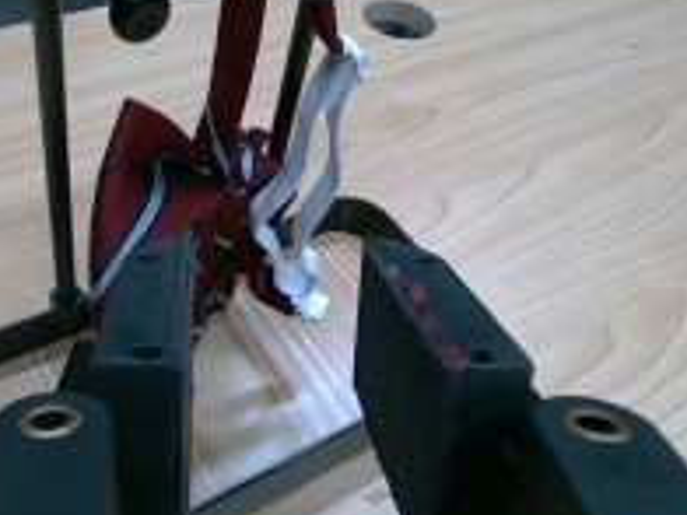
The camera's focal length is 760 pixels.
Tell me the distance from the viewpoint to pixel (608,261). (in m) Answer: approximately 0.40 m
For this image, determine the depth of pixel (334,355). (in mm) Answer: approximately 318 mm
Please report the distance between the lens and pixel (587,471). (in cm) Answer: approximately 7 cm
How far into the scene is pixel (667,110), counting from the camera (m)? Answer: approximately 0.51 m
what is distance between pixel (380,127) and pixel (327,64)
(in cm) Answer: approximately 24 cm
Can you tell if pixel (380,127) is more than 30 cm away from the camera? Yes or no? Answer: yes
